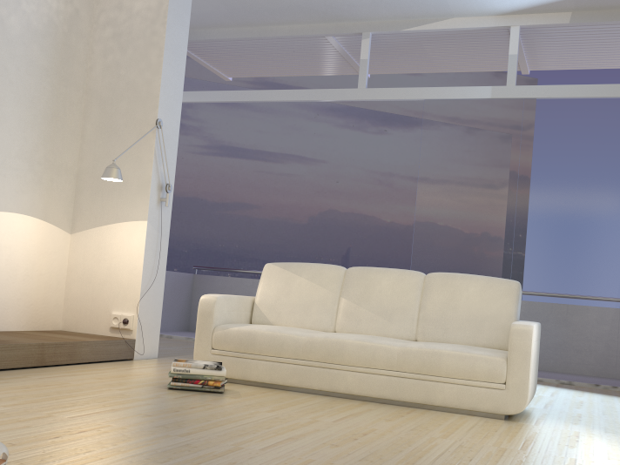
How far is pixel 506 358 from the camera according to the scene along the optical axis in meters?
4.46

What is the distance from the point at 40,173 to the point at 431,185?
12.7 feet

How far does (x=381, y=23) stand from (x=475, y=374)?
191 inches

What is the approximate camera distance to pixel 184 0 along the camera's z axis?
6385 mm

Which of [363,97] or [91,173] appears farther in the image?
[363,97]

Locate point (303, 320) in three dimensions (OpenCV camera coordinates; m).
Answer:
(-0.05, 0.63, 5.45)

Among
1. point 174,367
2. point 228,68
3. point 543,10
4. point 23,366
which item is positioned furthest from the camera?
point 228,68

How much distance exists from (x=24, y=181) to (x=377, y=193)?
8665mm

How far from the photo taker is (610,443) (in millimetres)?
3907

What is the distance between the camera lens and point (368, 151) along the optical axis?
1371 cm

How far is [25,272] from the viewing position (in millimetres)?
5772

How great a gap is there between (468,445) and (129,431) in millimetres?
1506

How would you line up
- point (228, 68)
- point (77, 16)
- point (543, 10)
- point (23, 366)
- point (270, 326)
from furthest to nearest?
point (228, 68) > point (543, 10) > point (77, 16) > point (270, 326) > point (23, 366)

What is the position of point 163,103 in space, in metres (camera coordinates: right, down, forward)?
(-1.17, -1.03, 6.15)

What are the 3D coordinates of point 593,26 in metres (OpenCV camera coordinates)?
(2.78, -2.02, 7.71)

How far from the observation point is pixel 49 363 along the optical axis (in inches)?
197

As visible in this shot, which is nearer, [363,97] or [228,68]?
[363,97]

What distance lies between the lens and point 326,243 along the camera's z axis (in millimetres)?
13348

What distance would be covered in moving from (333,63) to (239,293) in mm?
3100

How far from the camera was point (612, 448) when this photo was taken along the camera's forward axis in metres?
3.75

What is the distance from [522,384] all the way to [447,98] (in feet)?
13.8

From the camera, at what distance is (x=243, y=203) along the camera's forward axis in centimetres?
1287

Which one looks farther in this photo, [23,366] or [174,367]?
[23,366]
